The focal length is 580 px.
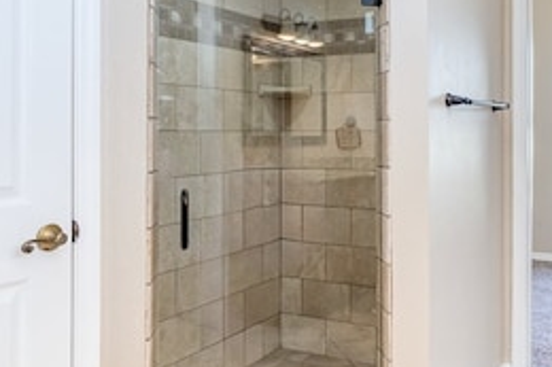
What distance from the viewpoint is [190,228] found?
2.85 m

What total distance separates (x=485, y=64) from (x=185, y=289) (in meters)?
1.66

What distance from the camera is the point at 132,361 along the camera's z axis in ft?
6.06

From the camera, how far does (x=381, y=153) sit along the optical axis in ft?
6.34

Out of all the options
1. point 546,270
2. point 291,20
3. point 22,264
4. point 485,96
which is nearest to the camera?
point 22,264

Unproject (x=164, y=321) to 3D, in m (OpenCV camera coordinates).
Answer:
(-0.42, 0.56, 2.66)

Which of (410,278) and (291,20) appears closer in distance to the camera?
(410,278)

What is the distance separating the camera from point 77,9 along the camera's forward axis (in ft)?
5.54

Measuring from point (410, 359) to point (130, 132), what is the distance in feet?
3.71

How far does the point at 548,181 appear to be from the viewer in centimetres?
528

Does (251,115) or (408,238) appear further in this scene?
(251,115)

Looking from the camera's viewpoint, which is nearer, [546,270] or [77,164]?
[77,164]

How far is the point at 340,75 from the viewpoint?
2957 millimetres

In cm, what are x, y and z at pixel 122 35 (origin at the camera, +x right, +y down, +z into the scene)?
(-41, -42, 175)

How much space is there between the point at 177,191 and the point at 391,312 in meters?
1.17

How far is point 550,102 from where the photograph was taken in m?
5.20

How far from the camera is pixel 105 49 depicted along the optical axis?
1.74 m

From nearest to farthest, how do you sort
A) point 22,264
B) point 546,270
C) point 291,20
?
point 22,264 → point 291,20 → point 546,270

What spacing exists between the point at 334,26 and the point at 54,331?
1.89 m

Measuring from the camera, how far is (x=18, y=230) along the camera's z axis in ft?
5.41

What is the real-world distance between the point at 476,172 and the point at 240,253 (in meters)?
1.33

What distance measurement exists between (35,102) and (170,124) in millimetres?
988

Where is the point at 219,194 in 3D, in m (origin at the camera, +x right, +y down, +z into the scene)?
(-0.24, 0.04, 3.00)
